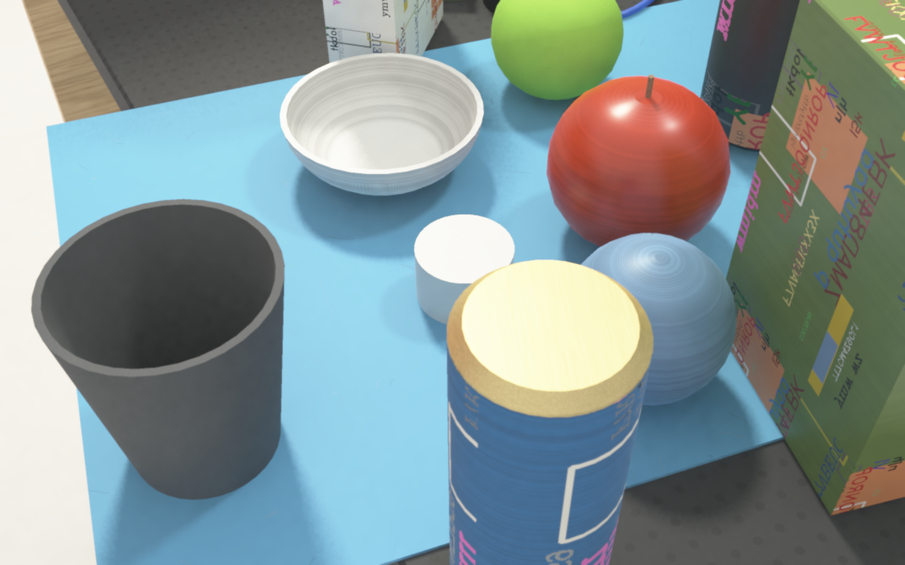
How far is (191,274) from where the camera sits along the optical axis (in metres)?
0.379

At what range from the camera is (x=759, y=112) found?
0.497 meters

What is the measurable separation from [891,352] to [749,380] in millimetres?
102

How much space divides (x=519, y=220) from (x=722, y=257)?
9.6 cm

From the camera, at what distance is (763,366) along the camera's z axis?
0.399m

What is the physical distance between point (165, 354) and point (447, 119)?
201 mm

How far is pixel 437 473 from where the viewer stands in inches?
15.12

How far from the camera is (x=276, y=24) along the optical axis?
0.612 metres

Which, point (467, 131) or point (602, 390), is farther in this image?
point (467, 131)

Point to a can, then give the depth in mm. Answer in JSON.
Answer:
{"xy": [541, 413], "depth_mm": 242}

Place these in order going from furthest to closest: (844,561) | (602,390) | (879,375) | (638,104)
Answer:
(638,104)
(844,561)
(879,375)
(602,390)

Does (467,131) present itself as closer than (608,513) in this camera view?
No

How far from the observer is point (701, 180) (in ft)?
1.381

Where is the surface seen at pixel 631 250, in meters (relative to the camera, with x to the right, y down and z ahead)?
(0.066, -0.012, 0.375)

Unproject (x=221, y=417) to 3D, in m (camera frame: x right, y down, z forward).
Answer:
(-0.077, 0.045, 0.338)

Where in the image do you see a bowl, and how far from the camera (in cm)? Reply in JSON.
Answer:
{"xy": [382, 122], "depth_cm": 53.2}

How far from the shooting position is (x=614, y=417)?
25.0 centimetres

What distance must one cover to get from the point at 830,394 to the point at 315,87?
0.295 metres

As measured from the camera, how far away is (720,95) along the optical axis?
50.6cm
